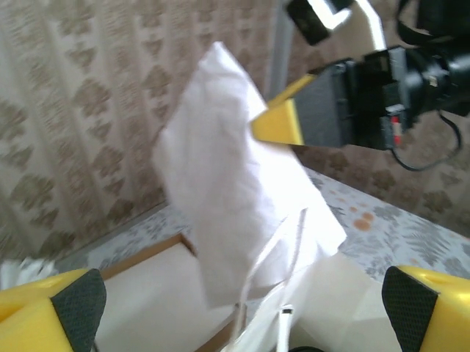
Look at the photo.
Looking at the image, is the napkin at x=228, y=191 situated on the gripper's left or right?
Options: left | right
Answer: left
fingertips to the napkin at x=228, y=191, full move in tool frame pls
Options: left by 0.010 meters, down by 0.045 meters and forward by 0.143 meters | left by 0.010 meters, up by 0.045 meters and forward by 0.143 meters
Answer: left by 0.010 meters, down by 0.045 meters and forward by 0.143 meters
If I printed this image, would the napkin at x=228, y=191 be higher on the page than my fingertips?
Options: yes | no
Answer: yes
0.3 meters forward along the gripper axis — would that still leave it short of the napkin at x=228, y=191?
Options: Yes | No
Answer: No
